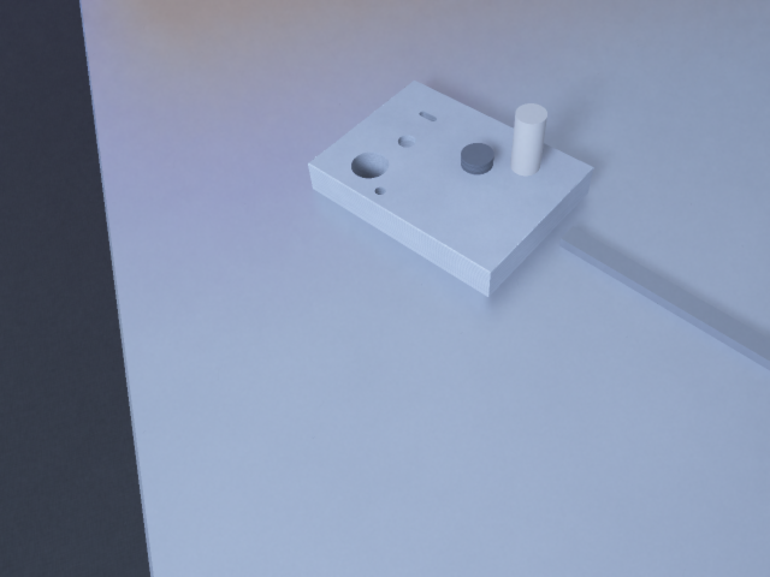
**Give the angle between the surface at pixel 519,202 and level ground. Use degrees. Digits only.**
0

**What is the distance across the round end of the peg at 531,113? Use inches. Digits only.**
0.7

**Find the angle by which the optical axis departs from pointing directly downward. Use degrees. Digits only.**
37

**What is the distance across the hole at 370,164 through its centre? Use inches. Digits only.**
1.0

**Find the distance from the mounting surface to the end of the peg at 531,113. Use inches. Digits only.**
1.6

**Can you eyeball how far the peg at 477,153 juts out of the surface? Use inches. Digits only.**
0.3

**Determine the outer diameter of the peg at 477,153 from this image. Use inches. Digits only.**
0.8

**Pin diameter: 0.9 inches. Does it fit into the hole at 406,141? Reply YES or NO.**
NO

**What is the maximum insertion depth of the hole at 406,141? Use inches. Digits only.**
0.2

